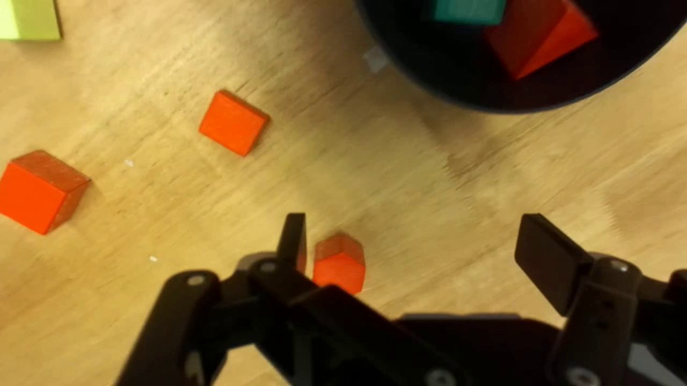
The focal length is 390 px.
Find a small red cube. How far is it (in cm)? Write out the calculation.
Location: (233, 123)
Edges: (208, 108), (259, 138)
Apparent span = √((259 - 208)² + (138 - 108)²) = 59 px
Actual span ≈ 3.5 cm
Depth = focal length · actual span / apparent span = 390 · 3.5 / 59 = 23.1 cm
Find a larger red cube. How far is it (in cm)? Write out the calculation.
Location: (35, 193)
Edges: (20, 224), (57, 159)
Apparent span = √((57 - 20)² + (224 - 159)²) = 75 px
Actual span ≈ 4.6 cm
Depth = focal length · actual span / apparent span = 390 · 4.6 / 75 = 23.9 cm
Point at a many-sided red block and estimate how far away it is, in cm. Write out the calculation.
Location: (339, 273)
Edges: (314, 261), (365, 264)
Apparent span = √((365 - 314)² + (264 - 261)²) = 51 px
Actual span ≈ 3.4 cm
Depth = focal length · actual span / apparent span = 390 · 3.4 / 51 = 26.0 cm
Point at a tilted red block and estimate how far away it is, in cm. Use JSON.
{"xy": [534, 39], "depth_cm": 20.5}
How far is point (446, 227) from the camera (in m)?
0.288
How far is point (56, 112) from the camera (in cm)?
25.1
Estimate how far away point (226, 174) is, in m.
0.269
